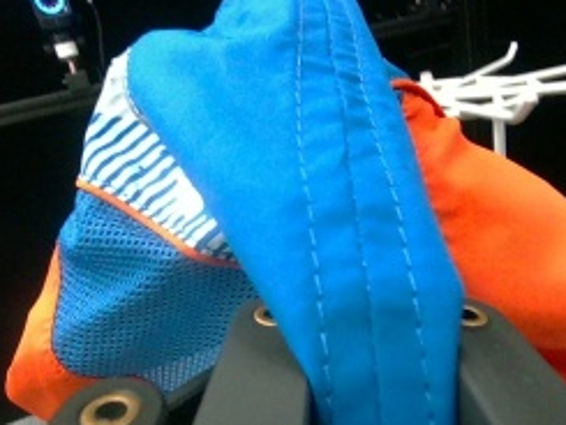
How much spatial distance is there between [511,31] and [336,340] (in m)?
1.674

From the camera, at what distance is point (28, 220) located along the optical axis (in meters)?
1.161

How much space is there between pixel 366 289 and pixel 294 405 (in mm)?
19

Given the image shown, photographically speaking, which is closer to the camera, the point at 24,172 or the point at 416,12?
the point at 24,172

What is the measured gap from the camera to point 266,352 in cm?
7.4

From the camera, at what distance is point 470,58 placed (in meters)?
1.331

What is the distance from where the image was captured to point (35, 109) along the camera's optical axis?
1029 millimetres

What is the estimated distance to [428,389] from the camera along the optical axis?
6.8cm

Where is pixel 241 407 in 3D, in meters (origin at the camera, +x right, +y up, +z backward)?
(-0.005, -0.024, -0.062)

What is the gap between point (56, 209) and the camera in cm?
117.7

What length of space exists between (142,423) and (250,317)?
28mm

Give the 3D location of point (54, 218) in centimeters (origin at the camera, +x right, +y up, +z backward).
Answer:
(-53.6, -1.3, -118.3)

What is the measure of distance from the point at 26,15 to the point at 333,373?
1215 mm

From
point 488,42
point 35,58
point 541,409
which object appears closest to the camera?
point 541,409

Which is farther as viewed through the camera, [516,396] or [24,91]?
[24,91]

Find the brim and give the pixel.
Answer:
[356, 239]

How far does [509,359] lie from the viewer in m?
0.070

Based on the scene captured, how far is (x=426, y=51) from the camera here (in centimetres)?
143.4
